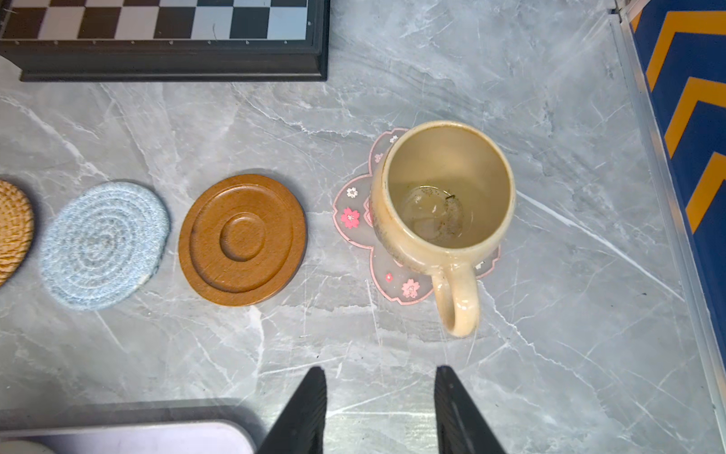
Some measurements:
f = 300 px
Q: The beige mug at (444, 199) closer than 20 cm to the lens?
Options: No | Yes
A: No
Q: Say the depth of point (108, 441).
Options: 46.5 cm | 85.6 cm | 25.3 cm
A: 25.3 cm
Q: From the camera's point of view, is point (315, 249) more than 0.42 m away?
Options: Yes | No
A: No
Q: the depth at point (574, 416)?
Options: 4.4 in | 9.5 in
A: 9.5 in
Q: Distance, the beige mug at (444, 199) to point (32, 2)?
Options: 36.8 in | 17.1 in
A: 17.1 in
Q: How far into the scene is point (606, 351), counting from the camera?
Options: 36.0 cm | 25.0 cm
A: 25.0 cm
